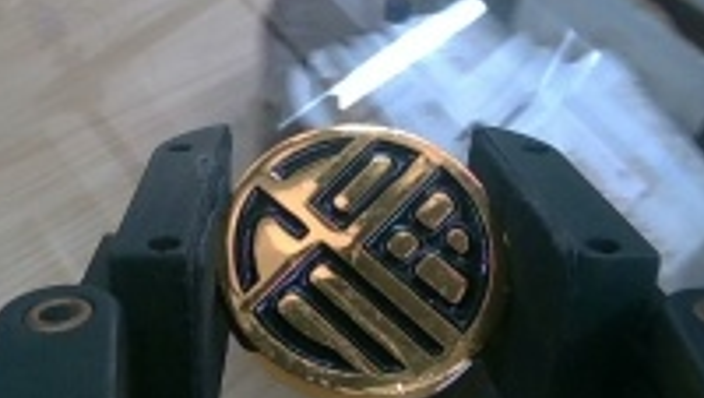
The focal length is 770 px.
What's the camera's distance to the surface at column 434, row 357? ~8.8 cm
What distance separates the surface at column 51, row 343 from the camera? ~6.5 cm
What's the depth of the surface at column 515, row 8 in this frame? ~24.7 cm
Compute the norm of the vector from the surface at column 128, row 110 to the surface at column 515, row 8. ~13.0 cm
